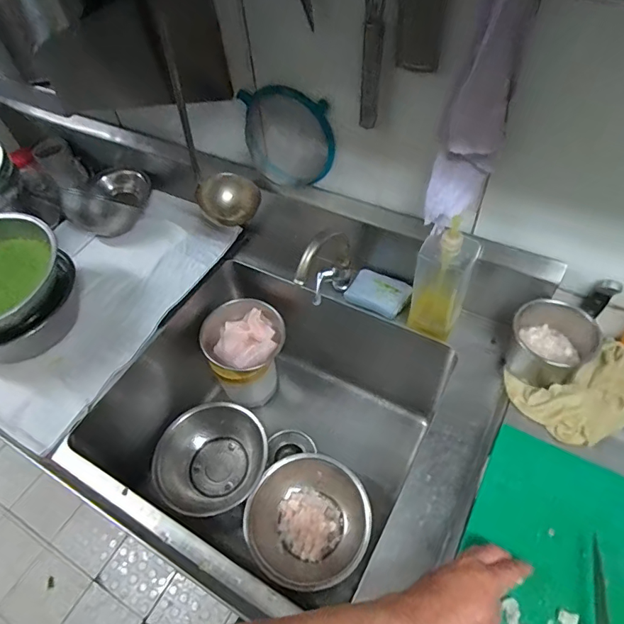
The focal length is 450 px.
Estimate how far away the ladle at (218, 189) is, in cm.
79.6
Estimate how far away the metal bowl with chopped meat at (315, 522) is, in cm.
93.4
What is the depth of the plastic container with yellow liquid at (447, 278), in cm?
76.2
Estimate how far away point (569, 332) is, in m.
0.688
